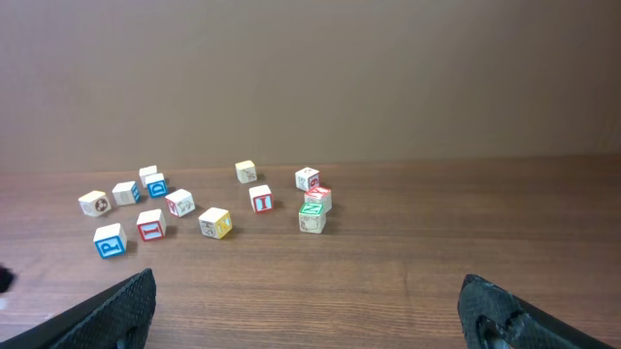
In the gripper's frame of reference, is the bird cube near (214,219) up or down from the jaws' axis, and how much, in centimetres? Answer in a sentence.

In the gripper's frame, the vertical correction needed to align with the bird cube near (214,219) is 16.0 cm down.

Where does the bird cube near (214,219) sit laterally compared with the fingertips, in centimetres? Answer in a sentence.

Measured sideways from the fingers, the position of the bird cube near (214,219) is 12.6 cm left.

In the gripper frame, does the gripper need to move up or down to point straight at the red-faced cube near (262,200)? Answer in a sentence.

To aim directly at the red-faced cube near (262,200), the end effector must shift, in its own frame, down.

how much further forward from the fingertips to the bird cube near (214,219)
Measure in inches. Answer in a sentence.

Measured along the approach axis, the fingertips are short of the bird cube near (214,219) by 11.3 in.

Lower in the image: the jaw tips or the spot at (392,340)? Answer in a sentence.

In the image, the spot at (392,340) appears lower than the jaw tips.

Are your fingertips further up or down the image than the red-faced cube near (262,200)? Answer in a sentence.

In the image, the fingertips appear further down.

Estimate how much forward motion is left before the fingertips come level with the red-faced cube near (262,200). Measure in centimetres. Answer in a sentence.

The fingertips would come level with the red-faced cube near (262,200) after a forward move of 34.6 cm.

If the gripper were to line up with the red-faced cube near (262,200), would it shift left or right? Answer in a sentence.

Relative to my fingers, the red-faced cube near (262,200) is on my left.

